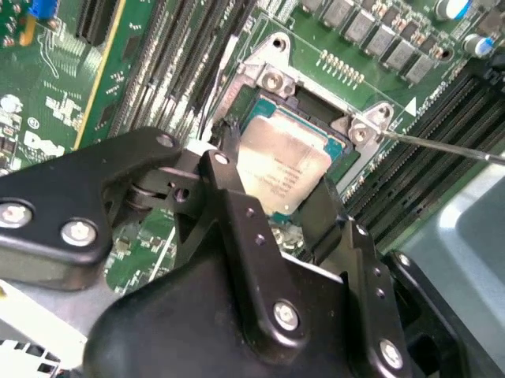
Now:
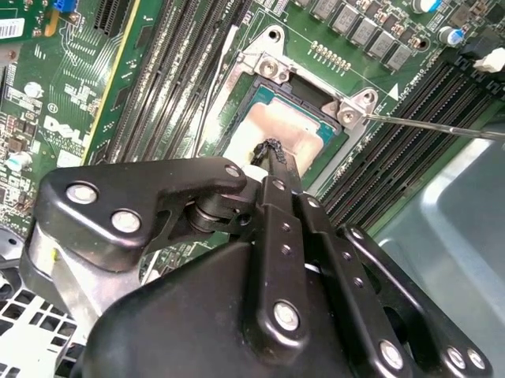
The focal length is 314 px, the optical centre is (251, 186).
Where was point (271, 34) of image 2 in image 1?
[276, 42]
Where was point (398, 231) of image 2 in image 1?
[413, 256]
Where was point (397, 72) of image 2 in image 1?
[416, 85]
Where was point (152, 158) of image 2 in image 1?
hidden
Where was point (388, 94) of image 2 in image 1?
[405, 108]
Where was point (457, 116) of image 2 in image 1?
[480, 135]
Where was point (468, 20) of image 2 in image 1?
[498, 28]
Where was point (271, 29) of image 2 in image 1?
[276, 37]
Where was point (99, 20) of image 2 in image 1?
[80, 28]
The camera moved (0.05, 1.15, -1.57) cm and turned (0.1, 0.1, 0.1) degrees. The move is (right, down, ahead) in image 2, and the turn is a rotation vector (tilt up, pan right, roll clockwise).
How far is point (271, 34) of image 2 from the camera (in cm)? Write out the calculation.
Same point in image 1: (276, 42)
Lens distortion: small
With the camera's turn undone = (276, 42) rotated by (-0.1, -0.1, -0.1) degrees = (275, 43)
Parallax in y = 43 - 34 = 9 px, too small to triangulate
Depth ≈ 14.5 cm
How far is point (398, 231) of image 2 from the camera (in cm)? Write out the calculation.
Same point in image 1: (413, 256)
Lens distortion: small
With the camera's turn undone = (413, 256) rotated by (-0.1, -0.1, -0.1) degrees = (412, 256)
Parallax in y = 256 - 231 = 25 px
Pixels from centre = 256 - 186 = 70 px
Depth = (focal length * move down - pixels from centre * move ahead) / parallax = (314 * 1.15 - 70 * (-1.57)) / 25 = (361.1 - (-109.9)) / 25 = 471 / 25 = 18.8 cm
